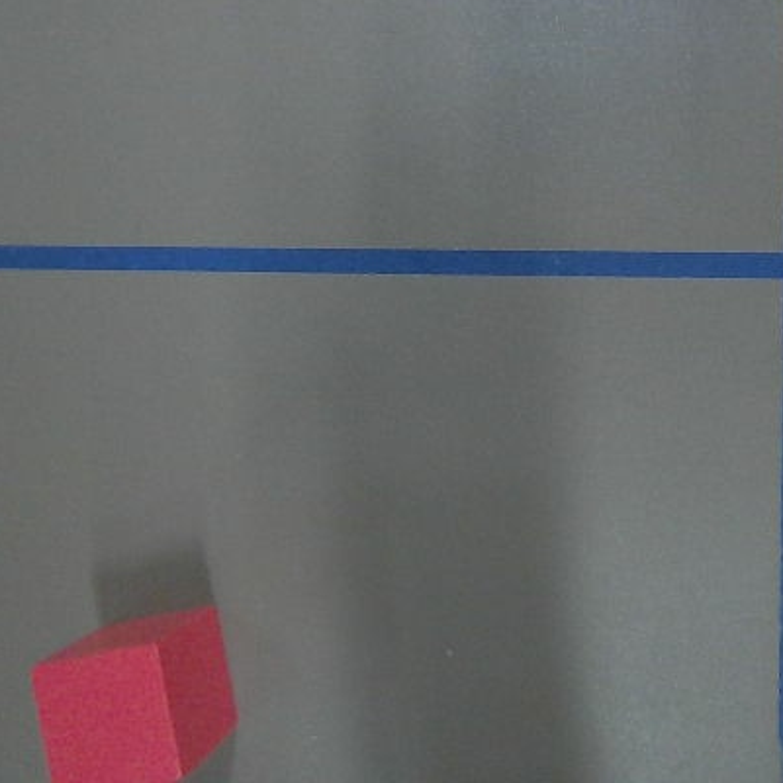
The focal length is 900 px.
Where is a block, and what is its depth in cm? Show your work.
Pixel: (134, 703)
Edges: (39, 722), (229, 686)
Apparent span = √((229 - 39)² + (722 - 686)²) = 193 px
True span ≈ 6.9 cm
Depth = focal length × true span / apparent span = 900 × 6.9 / 193 = 32.2 cm
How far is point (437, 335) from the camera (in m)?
0.365
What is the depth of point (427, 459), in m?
0.364
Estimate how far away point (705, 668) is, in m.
0.351
